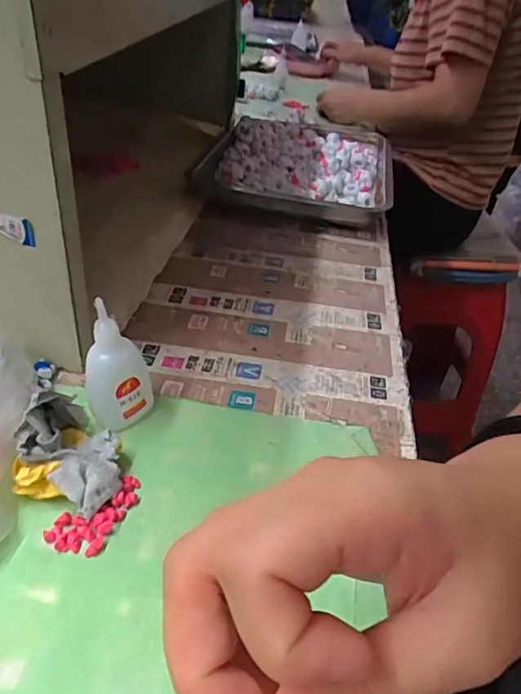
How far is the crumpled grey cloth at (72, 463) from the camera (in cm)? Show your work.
Endpoints: (26, 410), (117, 493)
Real size ≈ 7.7 cm
Apparent size = √((117 − 26)² + (493 − 410)²) = 123 px
Focal length ≈ 540 px
Depth = focal length × real size ÷ apparent size = 540 × 7.7 ÷ 123 = 33.8 cm
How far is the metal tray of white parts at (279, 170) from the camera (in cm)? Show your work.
Endpoints: (192, 169), (392, 203)
Real size ≈ 26.8 cm
Apparent size = √((392 − 192)² + (203 − 169)²) = 203 px
Depth = focal length × real size ÷ apparent size = 540 × 26.8 ÷ 203 = 71.3 cm
